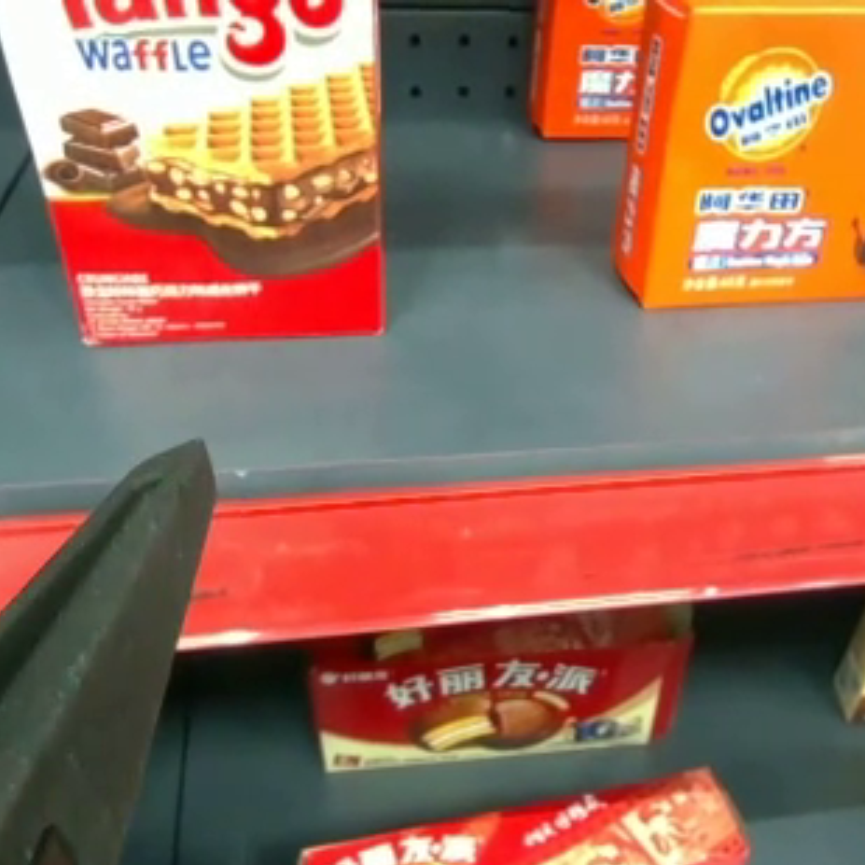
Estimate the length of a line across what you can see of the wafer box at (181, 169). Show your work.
Physical size ≈ 9.6 cm
Opposite edges: (37, 172), (379, 166)
Size in pixels = sqrt((379 - 37)^2 + (172 - 166)^2) = 342 px
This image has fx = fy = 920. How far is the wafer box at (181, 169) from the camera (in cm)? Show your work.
Distance from the camera = focal length * physical size / size in pixels = 920 * 9.6 / 342 = 25.8 cm
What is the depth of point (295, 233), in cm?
27.9
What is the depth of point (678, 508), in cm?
26.4
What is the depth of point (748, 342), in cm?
30.9
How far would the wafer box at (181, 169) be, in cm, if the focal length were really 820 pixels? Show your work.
Distance from the camera = focal length * physical size / size in pixels = 820 * 9.6 / 342 = 23.0 cm
